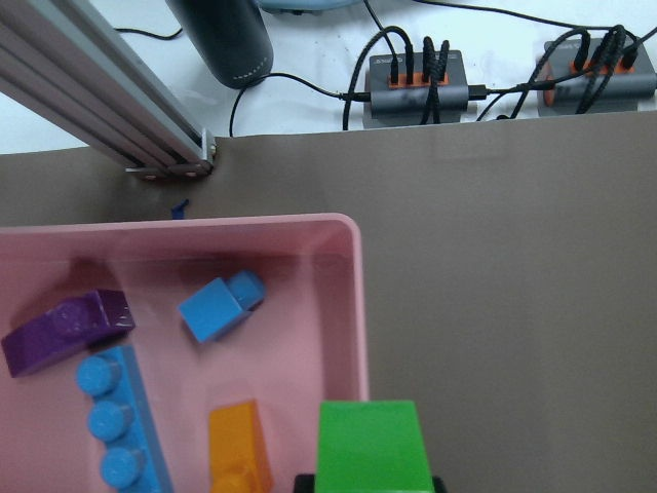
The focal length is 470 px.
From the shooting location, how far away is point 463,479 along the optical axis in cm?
34.0

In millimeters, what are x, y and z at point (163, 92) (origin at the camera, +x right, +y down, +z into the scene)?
(-103, -95, 296)

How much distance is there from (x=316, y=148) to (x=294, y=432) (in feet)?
0.72

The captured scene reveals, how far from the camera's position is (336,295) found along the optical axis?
1.200 feet

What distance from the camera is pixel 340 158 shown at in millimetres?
382

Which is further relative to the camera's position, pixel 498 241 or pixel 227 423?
pixel 498 241

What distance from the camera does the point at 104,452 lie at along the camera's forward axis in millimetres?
364

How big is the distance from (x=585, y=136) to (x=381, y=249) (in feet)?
0.60

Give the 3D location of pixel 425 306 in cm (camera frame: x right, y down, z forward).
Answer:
(7.3, 4.7, 36.0)

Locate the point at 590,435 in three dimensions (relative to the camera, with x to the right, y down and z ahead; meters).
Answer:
(0.186, 0.136, 0.338)

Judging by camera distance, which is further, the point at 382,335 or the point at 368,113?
the point at 368,113

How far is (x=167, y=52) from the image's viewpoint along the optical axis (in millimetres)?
530

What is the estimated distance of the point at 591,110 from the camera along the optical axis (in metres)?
0.47

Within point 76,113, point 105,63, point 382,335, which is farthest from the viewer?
point 382,335

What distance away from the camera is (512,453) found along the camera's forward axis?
1.115 feet

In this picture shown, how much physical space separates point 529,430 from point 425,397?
0.08 metres

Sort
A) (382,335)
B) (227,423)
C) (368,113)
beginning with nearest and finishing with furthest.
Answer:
(227,423), (382,335), (368,113)

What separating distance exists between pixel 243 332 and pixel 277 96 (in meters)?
0.27

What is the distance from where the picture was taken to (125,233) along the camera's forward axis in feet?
0.97

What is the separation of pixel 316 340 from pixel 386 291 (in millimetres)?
65

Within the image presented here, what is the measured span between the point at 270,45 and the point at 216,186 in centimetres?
19.8

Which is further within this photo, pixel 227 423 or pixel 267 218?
pixel 227 423

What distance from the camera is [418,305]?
361 mm
